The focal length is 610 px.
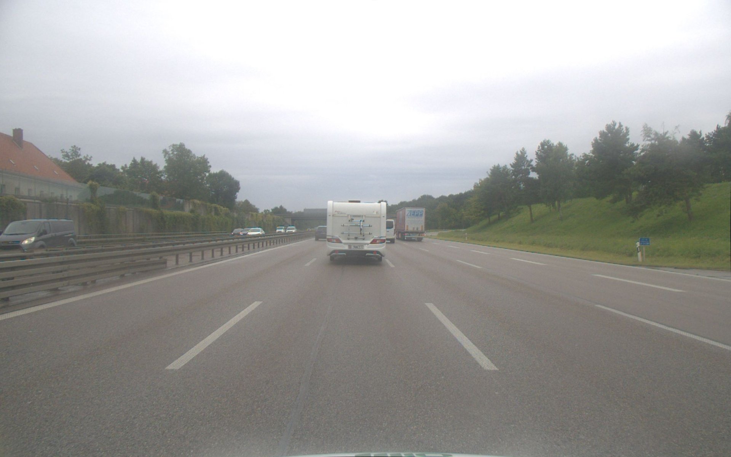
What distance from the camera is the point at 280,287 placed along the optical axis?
15390 millimetres

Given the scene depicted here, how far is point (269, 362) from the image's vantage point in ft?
22.7

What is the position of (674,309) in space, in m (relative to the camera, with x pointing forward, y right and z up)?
(12.10, 5.95, -1.58)

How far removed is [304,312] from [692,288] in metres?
11.4

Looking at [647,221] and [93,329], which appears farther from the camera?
[647,221]

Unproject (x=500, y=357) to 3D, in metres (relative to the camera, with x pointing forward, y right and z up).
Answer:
(7.31, 1.53, -1.50)

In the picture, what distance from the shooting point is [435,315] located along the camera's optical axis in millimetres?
10644

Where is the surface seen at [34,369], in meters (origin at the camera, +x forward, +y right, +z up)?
(6.39, -3.51, -1.43)

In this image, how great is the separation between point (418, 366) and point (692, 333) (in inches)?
195

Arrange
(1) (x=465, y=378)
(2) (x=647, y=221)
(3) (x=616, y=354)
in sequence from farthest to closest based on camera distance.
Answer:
(2) (x=647, y=221), (3) (x=616, y=354), (1) (x=465, y=378)

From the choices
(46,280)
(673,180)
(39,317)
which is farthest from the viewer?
(673,180)

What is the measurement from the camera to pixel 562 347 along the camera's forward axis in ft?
26.5

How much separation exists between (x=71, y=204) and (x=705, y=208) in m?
58.0

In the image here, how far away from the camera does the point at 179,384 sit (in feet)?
19.2

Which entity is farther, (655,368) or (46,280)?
(46,280)

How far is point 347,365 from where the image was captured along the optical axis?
270 inches

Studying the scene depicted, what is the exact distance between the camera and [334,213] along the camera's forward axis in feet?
78.7

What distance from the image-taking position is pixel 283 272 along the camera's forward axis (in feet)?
67.0

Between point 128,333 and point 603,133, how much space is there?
66619 millimetres

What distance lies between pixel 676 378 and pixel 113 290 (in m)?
12.0

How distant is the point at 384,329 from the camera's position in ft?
30.7

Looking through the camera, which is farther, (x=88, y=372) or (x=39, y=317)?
(x=39, y=317)

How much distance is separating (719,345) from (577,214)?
72697 mm
